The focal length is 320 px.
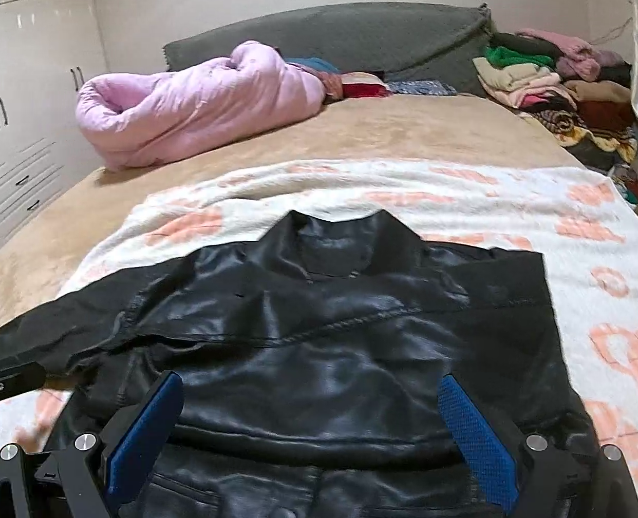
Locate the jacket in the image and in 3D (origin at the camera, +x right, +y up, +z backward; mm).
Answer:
[338,321], at (17, -52, -260)

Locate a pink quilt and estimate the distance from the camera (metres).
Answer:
[189, 99], 0.835 metres

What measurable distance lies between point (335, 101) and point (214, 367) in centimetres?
144.0

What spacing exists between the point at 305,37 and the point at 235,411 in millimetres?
2087

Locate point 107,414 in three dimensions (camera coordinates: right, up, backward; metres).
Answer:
(-0.184, -0.130, -0.203)

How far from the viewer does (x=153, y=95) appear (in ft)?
2.641

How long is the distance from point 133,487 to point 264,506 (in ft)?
0.442

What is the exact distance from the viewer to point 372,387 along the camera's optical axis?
0.711 ft

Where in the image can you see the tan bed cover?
(416, 125)

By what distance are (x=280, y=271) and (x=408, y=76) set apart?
1.809m

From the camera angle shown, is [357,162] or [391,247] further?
[357,162]

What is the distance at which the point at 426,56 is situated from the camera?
1.541 m

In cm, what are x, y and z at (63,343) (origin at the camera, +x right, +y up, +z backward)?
(-30.3, -9.2, -27.4)

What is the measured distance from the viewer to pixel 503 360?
0.673 ft

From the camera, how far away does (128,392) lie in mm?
208

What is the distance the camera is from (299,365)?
0.804ft

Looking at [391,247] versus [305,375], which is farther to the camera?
[391,247]

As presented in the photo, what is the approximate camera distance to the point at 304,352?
25.0 cm

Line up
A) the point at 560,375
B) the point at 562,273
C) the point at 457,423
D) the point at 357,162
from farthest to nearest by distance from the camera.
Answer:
the point at 357,162 > the point at 562,273 > the point at 560,375 > the point at 457,423

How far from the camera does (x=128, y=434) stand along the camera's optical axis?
6.5cm
